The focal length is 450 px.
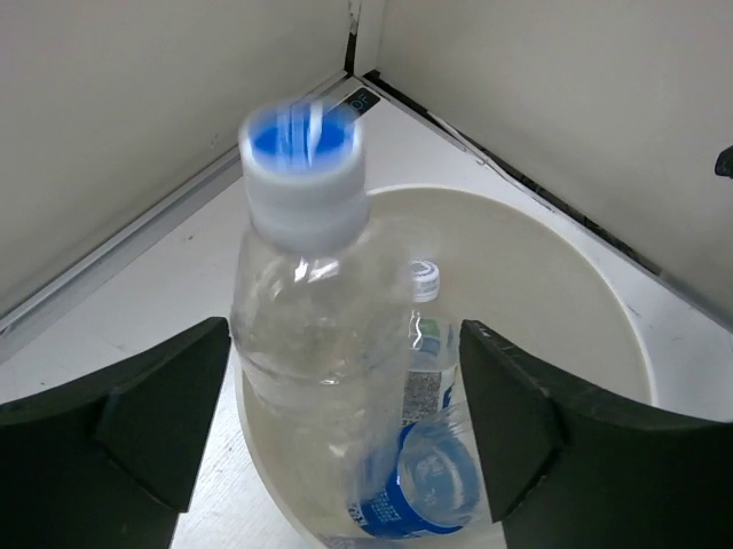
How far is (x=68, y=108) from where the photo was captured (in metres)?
0.362

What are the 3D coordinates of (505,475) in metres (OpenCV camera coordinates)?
(0.034, 0.045, 0.103)

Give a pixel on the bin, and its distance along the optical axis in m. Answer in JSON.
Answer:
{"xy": [550, 263], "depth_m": 0.256}

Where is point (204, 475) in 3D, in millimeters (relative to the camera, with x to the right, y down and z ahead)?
(-133, 171, 389)

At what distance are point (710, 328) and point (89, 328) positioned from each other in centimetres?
66.3

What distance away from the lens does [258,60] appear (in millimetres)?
501

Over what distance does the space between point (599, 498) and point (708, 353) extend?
55.3cm

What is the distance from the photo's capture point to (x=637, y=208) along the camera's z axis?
0.549 meters

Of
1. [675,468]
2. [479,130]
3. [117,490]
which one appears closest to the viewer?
[675,468]

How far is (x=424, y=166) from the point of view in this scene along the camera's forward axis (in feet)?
1.858

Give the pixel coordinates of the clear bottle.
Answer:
(315,320)

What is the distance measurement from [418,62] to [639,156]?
30.8 centimetres

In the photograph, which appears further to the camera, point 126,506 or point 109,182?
point 109,182

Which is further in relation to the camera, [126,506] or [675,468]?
[126,506]

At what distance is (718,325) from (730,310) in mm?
73

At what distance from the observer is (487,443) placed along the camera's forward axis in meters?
0.118

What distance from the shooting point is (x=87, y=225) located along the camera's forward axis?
459 millimetres

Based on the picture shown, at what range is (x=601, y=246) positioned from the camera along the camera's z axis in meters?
0.538

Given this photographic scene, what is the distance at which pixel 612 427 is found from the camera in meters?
0.061
